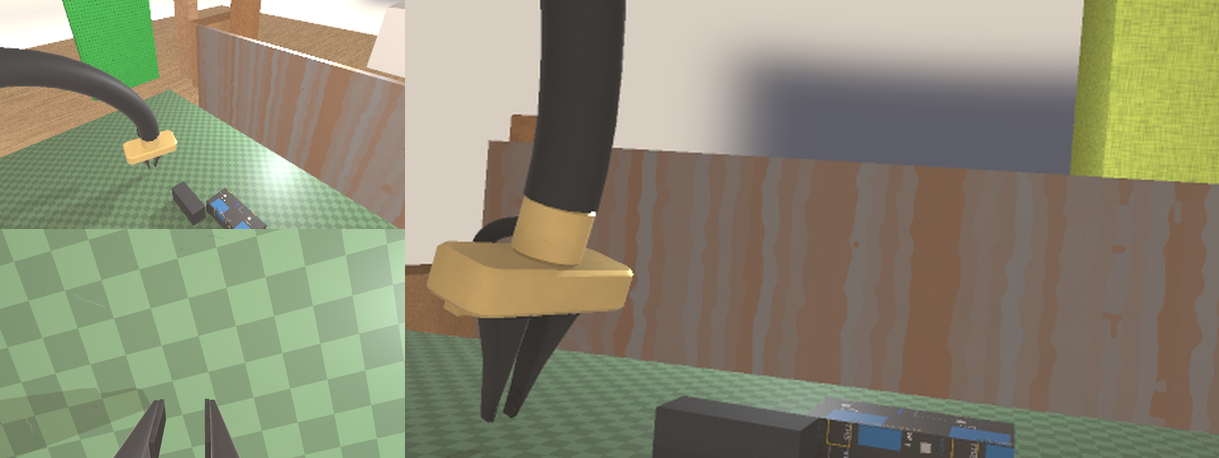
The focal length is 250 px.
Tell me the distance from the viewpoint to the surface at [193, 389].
Around 11.1 centimeters.
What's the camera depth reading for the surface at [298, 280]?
I'd estimate 10.2 centimeters.
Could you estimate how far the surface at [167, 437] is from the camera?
Looks like 11.5 centimeters.
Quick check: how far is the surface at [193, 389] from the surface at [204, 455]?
Looks like 3.2 centimeters.
